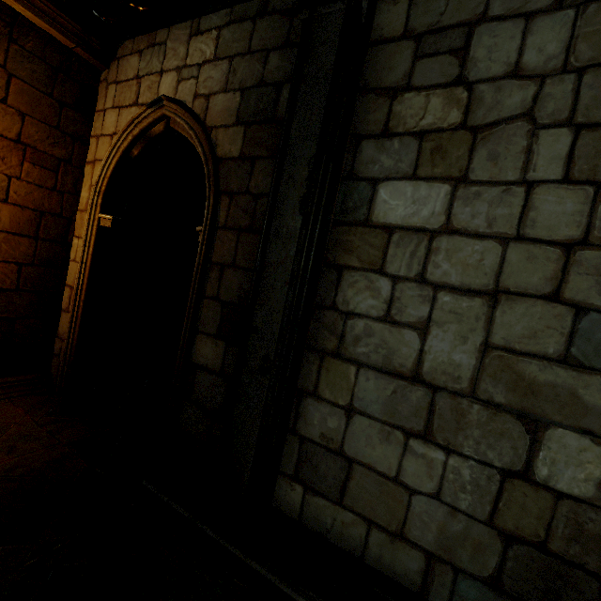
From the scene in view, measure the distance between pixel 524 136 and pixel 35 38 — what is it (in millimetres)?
5256

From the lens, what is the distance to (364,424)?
2.32 meters

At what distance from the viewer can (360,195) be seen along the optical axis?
8.02ft

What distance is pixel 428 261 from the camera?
86.0 inches

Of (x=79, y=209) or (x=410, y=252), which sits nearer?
(x=410, y=252)

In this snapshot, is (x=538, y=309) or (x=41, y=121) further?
(x=41, y=121)

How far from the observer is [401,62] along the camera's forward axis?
2.35 metres

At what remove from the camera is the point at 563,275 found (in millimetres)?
1824

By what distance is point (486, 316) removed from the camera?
6.54 ft

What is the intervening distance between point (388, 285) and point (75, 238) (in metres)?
4.39

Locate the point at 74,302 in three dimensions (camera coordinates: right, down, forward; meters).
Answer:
(-3.09, 0.03, 4.12)

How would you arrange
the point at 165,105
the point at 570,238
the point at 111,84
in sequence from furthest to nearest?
the point at 111,84 → the point at 165,105 → the point at 570,238

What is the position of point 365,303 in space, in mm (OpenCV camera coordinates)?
(516, 26, 2377)

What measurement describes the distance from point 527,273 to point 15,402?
5561 mm

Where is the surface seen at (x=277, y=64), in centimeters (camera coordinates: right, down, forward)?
(-22, -223, 283)

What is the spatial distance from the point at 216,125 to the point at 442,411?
3.39 meters

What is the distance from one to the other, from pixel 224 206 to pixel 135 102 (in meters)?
2.17

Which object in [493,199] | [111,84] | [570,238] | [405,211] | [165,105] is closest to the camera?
[570,238]

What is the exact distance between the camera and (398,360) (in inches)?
88.0

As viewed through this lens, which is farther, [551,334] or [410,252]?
[410,252]

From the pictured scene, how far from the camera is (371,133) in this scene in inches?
96.0

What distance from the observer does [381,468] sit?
225 cm

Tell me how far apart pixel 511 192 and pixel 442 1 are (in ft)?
5.12
